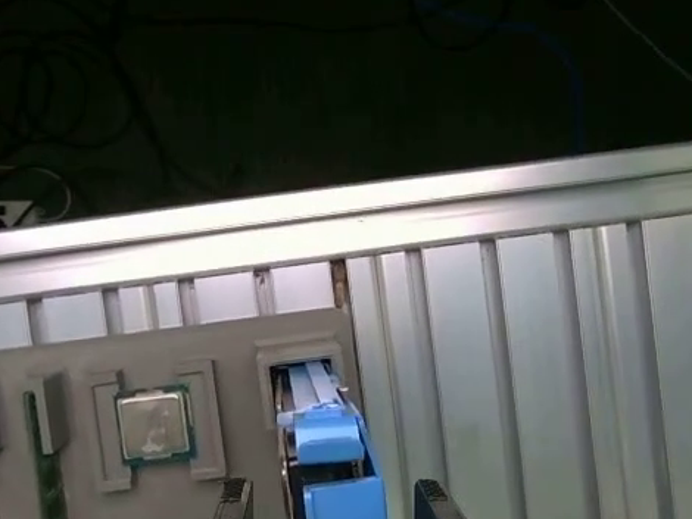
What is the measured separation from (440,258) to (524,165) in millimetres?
66

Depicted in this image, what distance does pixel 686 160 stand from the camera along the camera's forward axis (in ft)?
1.052

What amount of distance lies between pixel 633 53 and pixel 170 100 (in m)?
0.911

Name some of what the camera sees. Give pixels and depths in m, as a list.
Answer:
- slatted aluminium table [536,358]: 0.313 m
- processor [153,425]: 0.272 m
- grey fixture plate [221,343]: 0.288 m
- green memory module [55,497]: 0.266 m
- disk [323,435]: 0.144 m

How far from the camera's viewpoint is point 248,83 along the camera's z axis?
1100mm

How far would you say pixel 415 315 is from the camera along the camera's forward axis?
307 mm

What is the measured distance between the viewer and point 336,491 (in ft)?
0.473

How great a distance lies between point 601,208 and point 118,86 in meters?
0.990

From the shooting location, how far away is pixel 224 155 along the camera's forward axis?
3.587ft

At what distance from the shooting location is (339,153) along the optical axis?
1.120 metres

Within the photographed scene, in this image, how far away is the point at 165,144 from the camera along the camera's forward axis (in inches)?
42.59

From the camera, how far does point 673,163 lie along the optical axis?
32.0 centimetres

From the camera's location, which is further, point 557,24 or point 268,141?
point 557,24

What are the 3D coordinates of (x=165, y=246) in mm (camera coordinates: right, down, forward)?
(-93, -7, 294)

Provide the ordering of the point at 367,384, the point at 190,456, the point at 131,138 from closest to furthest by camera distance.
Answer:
the point at 190,456 → the point at 367,384 → the point at 131,138

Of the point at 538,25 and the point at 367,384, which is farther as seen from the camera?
the point at 538,25

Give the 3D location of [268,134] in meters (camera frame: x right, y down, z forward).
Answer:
(-0.148, -0.237, 1.104)

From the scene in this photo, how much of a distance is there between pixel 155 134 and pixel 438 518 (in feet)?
3.506
